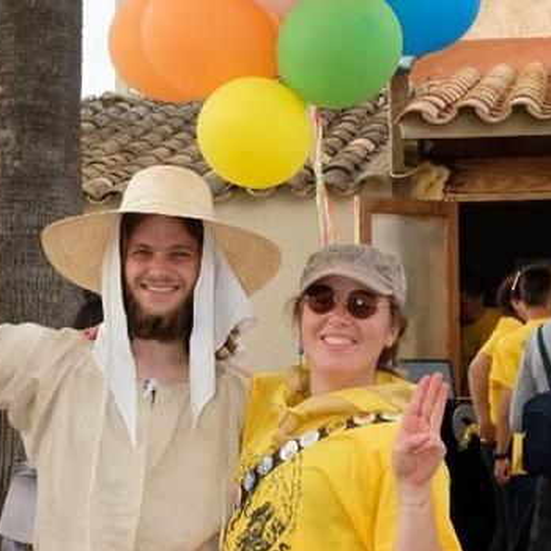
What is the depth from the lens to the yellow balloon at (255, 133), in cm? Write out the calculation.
Edge pixels: (195, 133), (314, 133)
Real size across the line of sight ≈ 29.3 cm
Apparent size = 314 - 195 = 119 px
Focal length ≈ 1450 px
Depth = focal length · real size / apparent size = 1450 · 29.3 / 119 = 357.0 cm
